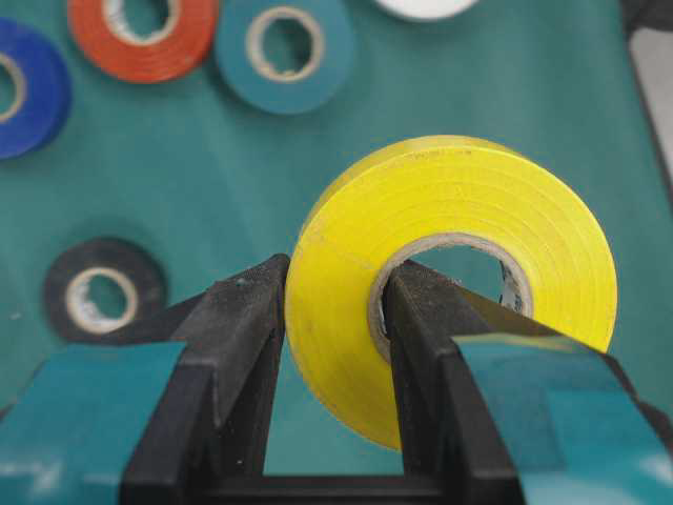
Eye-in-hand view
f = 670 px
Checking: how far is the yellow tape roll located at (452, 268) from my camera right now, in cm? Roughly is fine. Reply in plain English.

About 39cm.

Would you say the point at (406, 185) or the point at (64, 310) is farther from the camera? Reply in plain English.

The more distant is the point at (64, 310).

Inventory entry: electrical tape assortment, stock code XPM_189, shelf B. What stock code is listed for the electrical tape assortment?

XPM_189

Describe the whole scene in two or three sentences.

A gripper with black fingers and teal parts holds a yellow roll of tape above a green surface. Other rolls in blue, red, teal and black lie on the surface below, and a white object is partly cut off at the top edge. A grey strip runs along the right side.

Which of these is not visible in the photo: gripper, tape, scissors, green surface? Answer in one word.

Scissors

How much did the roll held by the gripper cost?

Can't tell from the photo

